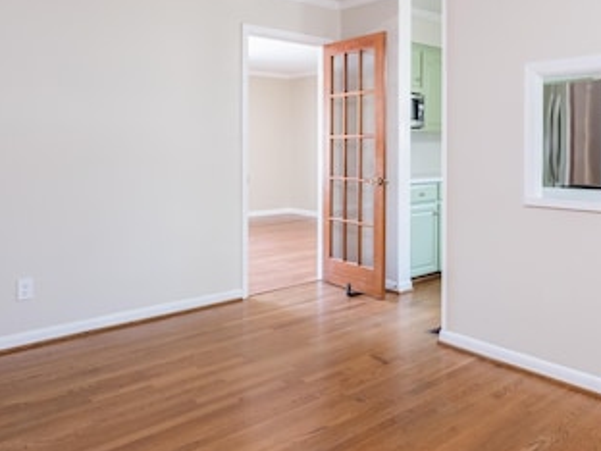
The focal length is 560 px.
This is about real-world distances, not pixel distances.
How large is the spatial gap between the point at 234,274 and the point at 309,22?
2.24m

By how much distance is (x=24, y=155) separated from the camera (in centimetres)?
360

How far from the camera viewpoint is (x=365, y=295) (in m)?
4.66

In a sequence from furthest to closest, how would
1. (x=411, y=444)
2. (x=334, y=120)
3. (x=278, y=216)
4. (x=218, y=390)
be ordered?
(x=278, y=216)
(x=334, y=120)
(x=218, y=390)
(x=411, y=444)

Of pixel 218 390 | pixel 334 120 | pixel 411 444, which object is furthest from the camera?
pixel 334 120

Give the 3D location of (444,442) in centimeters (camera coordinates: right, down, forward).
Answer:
(61, 90, 242)

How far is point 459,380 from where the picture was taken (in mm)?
2990

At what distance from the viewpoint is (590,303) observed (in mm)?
2727

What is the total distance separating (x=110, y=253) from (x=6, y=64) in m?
1.34

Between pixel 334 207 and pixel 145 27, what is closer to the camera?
pixel 145 27

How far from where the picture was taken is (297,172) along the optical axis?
9912mm

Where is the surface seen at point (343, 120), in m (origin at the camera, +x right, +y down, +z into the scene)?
(0.40, -0.94, 4.90)

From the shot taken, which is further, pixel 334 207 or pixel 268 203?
pixel 268 203

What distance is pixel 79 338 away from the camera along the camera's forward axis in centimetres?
390

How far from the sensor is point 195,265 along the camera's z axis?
14.5ft

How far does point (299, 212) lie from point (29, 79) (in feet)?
21.6

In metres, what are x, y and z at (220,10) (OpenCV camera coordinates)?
(-0.60, -1.66, 4.27)

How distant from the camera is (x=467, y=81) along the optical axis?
125 inches

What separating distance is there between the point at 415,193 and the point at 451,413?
248 centimetres

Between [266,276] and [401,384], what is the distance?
8.57ft

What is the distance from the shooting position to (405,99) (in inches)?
174

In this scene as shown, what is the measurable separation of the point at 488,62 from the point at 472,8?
0.34 meters

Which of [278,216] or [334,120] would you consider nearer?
[334,120]
